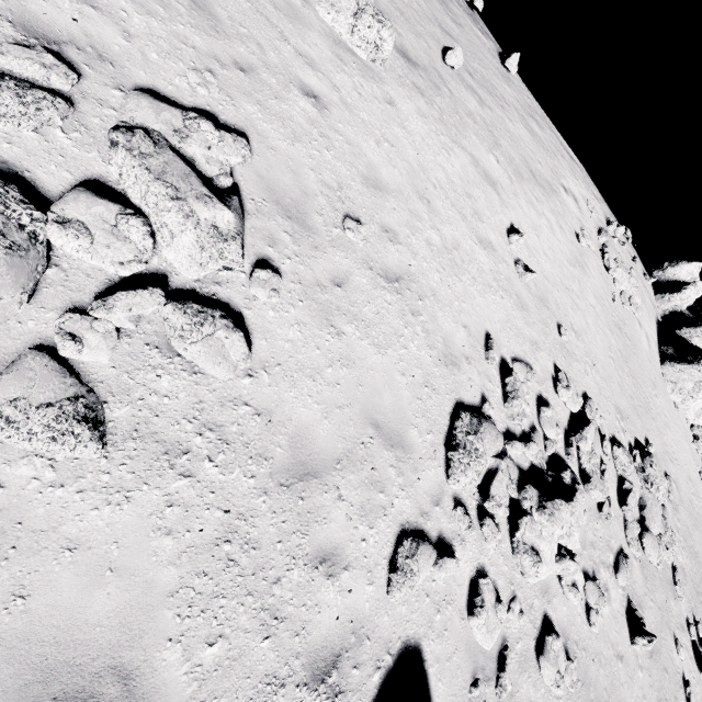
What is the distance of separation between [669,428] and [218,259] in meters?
23.1

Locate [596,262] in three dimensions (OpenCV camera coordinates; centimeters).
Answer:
(1147, -413, 1642)

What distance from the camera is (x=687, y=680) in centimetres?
1122

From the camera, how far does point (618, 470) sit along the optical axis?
38.1 ft

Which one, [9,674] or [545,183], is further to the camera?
[545,183]

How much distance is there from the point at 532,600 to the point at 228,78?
1124 centimetres

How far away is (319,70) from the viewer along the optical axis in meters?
7.70

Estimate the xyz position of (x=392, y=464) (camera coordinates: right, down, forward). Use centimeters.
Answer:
(67, 184, 568)

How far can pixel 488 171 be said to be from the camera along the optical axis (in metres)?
11.7

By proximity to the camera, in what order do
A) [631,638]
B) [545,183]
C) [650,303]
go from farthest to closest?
[650,303] > [545,183] > [631,638]

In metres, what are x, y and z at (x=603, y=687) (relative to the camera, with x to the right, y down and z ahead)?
(5.72, 7.61, 7.95)

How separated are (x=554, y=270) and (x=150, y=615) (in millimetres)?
14464

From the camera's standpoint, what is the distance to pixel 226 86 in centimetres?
584

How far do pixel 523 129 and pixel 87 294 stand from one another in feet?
57.9

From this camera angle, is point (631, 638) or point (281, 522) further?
point (631, 638)

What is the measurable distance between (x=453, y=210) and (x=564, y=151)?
14271 mm

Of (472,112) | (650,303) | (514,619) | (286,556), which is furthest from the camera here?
(650,303)

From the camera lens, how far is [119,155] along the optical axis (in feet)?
13.0

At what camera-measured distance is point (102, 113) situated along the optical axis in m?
4.41

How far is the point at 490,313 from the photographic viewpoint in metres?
9.22

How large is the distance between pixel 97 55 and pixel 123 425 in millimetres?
4843

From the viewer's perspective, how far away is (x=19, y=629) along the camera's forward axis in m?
2.75

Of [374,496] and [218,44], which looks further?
[218,44]
